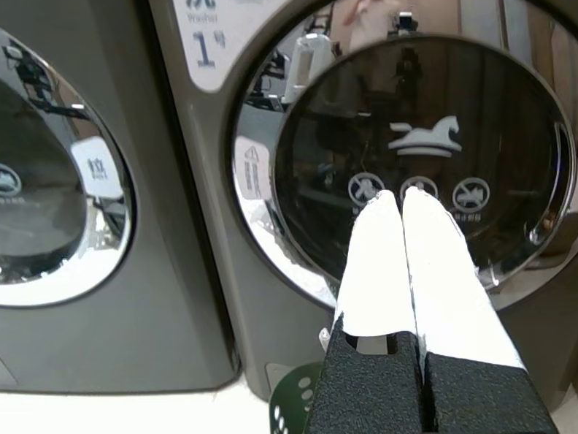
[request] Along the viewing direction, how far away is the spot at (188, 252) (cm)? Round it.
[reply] 87 centimeters from the camera.
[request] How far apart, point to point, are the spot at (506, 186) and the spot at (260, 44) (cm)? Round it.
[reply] Close to 38 centimeters.
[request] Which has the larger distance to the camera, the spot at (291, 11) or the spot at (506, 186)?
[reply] The spot at (506, 186) is more distant.
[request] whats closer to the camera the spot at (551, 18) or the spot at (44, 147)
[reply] The spot at (551, 18).
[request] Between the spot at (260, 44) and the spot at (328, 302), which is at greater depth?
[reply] I think the spot at (328, 302).
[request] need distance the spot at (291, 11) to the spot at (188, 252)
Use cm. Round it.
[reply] Somewhere around 47 centimeters.
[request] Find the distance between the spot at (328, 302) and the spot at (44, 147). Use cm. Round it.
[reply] It comes to 49 centimeters.
